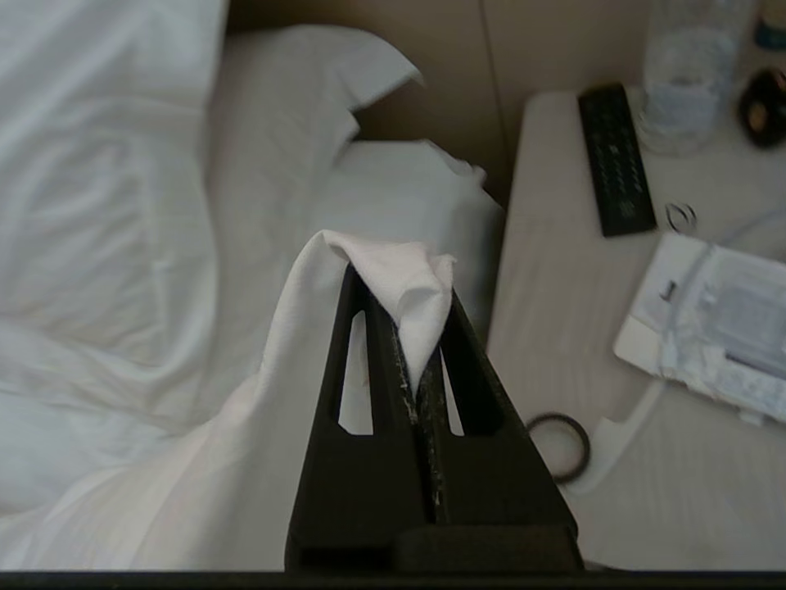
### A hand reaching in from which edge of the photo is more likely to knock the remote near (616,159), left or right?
Right.

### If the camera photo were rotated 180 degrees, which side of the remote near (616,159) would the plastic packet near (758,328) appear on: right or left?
Left.

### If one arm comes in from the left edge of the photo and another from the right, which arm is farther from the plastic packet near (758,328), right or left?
Left.

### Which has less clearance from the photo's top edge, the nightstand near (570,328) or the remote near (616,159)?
The remote.

